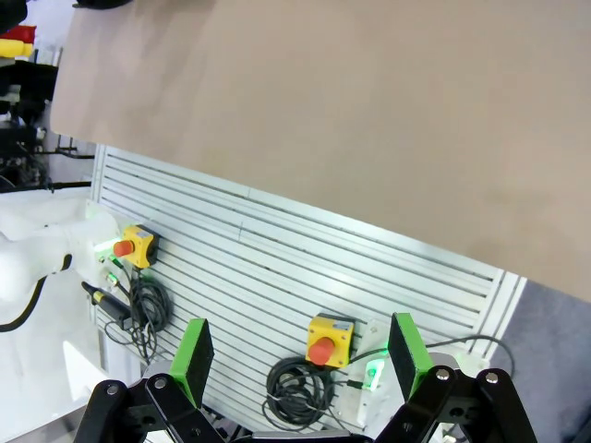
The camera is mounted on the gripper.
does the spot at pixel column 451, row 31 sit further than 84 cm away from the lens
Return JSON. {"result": false}
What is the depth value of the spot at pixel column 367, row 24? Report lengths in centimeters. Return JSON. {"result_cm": 38.3}
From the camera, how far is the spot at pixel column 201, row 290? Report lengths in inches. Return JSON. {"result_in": 28.7}
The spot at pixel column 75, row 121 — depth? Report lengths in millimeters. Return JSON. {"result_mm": 642}
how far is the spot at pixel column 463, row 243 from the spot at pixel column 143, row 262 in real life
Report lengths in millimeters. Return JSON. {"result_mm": 662}
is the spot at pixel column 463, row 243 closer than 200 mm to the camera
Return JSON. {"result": false}
